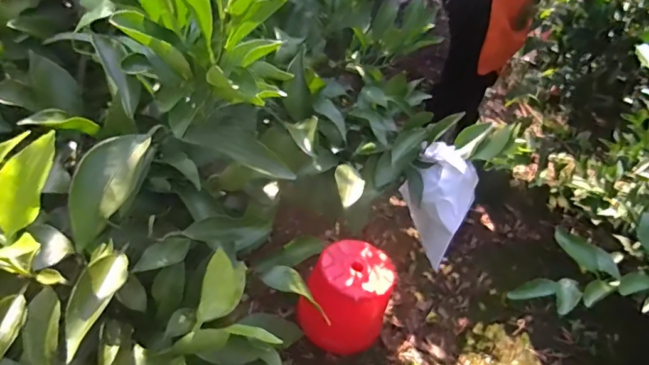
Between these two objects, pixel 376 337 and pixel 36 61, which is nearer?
pixel 36 61

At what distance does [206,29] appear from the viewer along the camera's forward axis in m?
0.262

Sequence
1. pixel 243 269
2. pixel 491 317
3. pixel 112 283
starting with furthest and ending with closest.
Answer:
pixel 491 317 → pixel 243 269 → pixel 112 283

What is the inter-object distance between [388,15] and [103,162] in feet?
1.501

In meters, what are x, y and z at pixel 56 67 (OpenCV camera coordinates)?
(-0.221, -0.095, 0.390)

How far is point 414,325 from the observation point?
1656mm

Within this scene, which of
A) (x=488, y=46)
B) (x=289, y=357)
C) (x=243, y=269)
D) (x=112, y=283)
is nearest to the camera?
(x=112, y=283)

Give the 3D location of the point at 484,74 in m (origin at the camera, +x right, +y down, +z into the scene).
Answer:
(0.668, -0.450, 1.975)

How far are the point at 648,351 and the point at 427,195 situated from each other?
137.0 cm

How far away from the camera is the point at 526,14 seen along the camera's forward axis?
1764 mm

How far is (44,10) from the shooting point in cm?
43.9

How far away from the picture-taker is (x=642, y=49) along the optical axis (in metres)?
0.918

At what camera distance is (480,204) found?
86.69 inches

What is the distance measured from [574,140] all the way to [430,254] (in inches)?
86.25

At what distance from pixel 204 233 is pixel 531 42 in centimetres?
176.9

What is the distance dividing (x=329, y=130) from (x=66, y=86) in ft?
0.972

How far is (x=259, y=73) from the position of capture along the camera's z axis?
0.425m

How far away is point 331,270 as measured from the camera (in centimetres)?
148.0

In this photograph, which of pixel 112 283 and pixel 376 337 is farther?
pixel 376 337

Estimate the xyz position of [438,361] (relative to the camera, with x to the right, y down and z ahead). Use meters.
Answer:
(0.373, 0.587, 1.549)

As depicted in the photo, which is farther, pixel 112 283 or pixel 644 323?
pixel 644 323

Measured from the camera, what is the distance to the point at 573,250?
0.667m

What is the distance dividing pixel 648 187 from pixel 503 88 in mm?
1739
